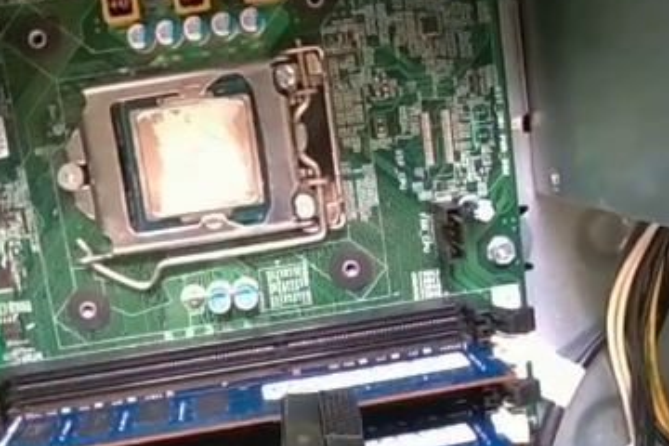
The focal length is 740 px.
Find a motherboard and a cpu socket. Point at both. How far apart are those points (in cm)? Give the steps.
Motherboard: at (116, 54), depth ≈ 19.6 cm
Cpu socket: at (186, 164), depth ≈ 19.7 cm
Difference in the image plane ≈ 3.5 cm
Depth difference = 19.7 - 19.6 = 0.1 cm
Straight-line distance = √(difference in the image plane² + depth difference²) = √(3.5² + 0.1²) = 3.5 cm
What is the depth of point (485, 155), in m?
0.206
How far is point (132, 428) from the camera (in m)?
0.184
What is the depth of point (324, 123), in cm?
20.1
